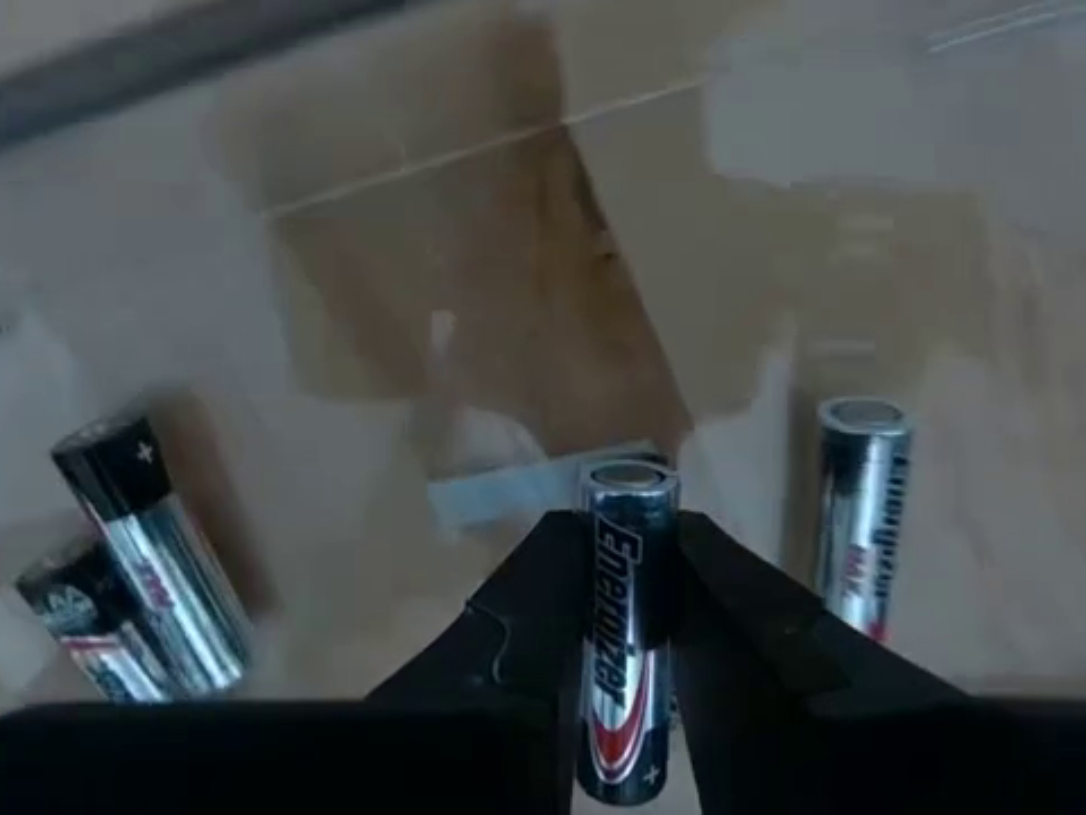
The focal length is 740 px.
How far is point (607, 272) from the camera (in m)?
0.111
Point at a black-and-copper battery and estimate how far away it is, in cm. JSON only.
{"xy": [75, 589], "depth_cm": 12.2}
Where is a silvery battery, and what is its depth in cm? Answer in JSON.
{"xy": [109, 453], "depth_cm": 11.5}
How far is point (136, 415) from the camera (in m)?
0.123
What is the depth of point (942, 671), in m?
0.135
